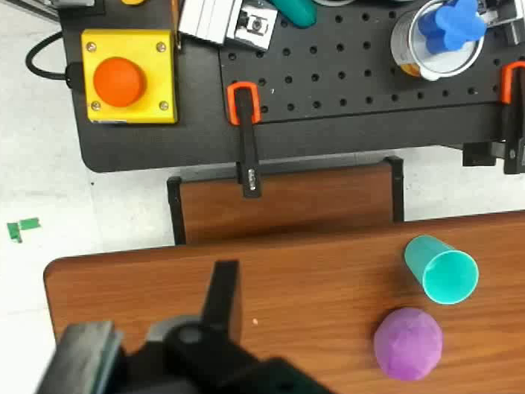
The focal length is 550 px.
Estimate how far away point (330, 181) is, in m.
0.877
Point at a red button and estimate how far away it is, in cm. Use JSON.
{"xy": [129, 74], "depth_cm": 42.5}
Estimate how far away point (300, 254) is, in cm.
52.8
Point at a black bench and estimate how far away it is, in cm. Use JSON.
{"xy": [338, 138], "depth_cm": 54.9}
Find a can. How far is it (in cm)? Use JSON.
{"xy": [438, 56], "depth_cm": 46.9}
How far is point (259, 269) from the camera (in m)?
0.527
